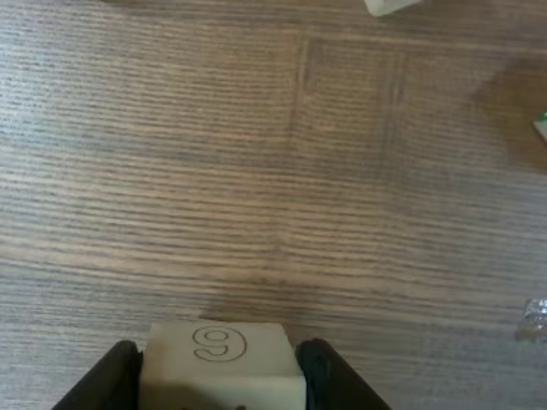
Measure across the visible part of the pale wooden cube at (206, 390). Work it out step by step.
Real size ≈ 2.7 cm
Opposite edges: (140, 390), (305, 390)
Size in the image = 305 - 140 = 165 px
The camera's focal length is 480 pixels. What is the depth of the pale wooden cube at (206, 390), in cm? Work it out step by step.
Distance = focal length × real size / size in the image = 480 × 2.7 / 165 = 7.9 cm
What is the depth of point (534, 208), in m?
0.185
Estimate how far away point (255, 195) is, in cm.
18.3
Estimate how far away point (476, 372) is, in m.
0.191
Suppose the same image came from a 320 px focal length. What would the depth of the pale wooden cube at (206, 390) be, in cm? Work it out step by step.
Distance = focal length × real size / size in the image = 320 × 2.7 / 165 = 5.2 cm
